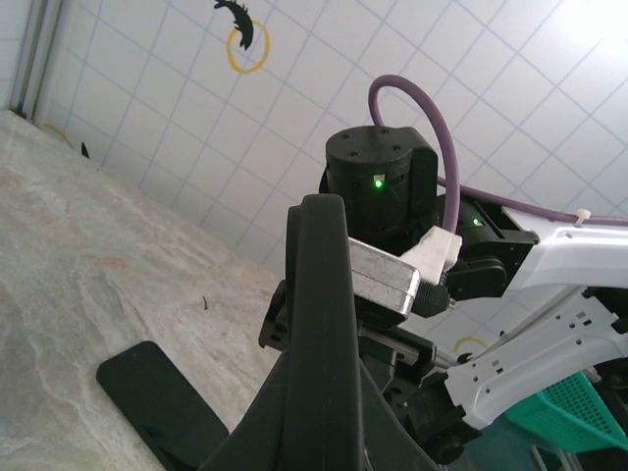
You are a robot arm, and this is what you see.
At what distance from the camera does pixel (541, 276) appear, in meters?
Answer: About 0.309 m.
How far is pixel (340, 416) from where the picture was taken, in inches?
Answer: Its depth is about 2.1 in.
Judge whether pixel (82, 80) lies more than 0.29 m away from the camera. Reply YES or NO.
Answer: YES
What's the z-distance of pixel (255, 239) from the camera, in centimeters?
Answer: Around 76.8 cm.
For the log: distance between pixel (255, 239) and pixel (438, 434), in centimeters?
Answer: Somewhere around 47.0 cm.
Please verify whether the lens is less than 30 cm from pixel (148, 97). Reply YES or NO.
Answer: NO
